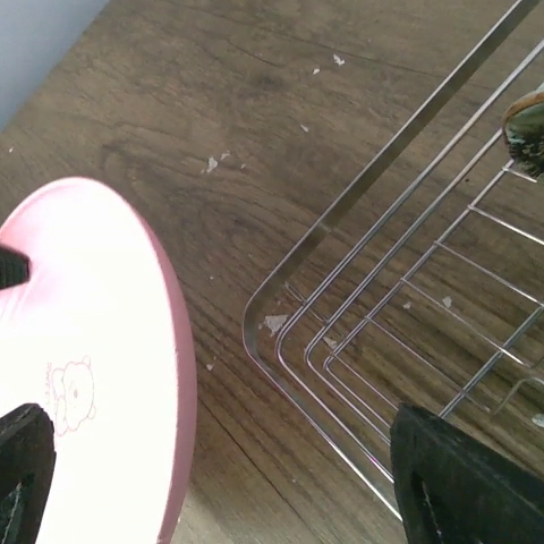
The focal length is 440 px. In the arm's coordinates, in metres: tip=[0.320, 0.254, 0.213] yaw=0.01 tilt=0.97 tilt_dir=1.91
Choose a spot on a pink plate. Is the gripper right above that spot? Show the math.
Pink plate: pixel (87, 340)
Going straight down, the gripper lands at: (368, 467)
Offset right in the picture ≈ -0.102 m
Offset up in the picture ≈ 0.052 m
Picture right, in the arm's axes = (cos(yaw), sin(yaw)) = (cos(0.01), sin(0.01)) = (1.000, 0.010)
Picture up, in the arm's axes = (-sin(yaw), cos(yaw)) = (-0.010, 1.000)
Move = offset right × picture right + offset up × picture up = -0.102 × (1.000, 0.010) + 0.052 × (-0.010, 1.000) = (-0.103, 0.051) m
Goal = tip + move = (0.320, 0.254) + (-0.103, 0.051) = (0.217, 0.305) m
Distance to move = √((-0.103)² + 0.051²) = 0.115 m
Lined up (within 0.02 m)? 0.115 ≥ 0.02, so no
